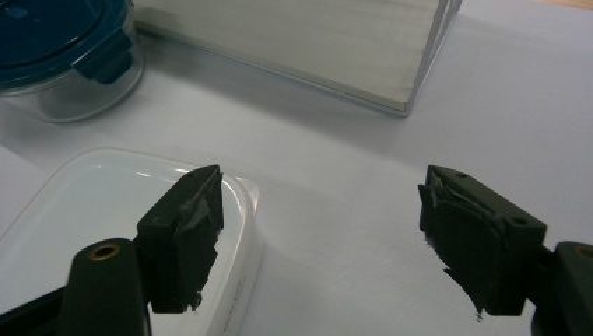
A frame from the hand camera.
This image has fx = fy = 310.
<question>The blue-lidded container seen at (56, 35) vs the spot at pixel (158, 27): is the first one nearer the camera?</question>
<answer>yes</answer>
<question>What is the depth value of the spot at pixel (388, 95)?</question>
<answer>9.8 in</answer>
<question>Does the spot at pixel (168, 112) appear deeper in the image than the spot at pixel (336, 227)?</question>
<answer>yes</answer>
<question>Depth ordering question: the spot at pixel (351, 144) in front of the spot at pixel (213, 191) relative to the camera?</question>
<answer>no</answer>
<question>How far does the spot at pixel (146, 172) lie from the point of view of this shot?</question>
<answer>7.8 in</answer>
